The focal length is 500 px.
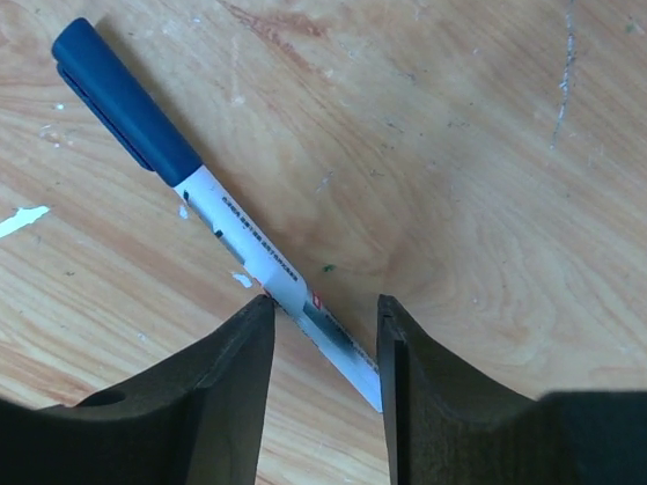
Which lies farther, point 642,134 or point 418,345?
point 642,134

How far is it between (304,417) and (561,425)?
0.491ft

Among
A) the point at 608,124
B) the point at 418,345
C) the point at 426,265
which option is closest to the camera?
the point at 418,345

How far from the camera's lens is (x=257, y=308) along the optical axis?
128 millimetres

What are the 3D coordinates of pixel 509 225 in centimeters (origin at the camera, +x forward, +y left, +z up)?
(13.7, -5.2, 0.5)

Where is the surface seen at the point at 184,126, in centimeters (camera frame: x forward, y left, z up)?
(13.1, 3.6, 3.0)

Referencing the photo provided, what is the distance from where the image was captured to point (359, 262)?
0.145 meters

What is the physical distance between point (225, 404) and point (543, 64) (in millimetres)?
105

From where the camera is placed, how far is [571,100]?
0.121m

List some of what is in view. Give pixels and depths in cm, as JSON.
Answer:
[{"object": "marker", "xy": [207, 192], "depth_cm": 13.1}]

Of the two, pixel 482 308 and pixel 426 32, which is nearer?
pixel 426 32

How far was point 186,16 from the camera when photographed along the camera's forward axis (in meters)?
0.119

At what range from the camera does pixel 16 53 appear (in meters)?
0.125

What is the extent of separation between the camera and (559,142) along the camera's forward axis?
126 mm

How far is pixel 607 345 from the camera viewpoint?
15.2 centimetres

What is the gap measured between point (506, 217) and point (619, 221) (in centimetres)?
3.2

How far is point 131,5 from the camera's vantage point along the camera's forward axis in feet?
0.389

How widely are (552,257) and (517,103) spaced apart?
4.6cm
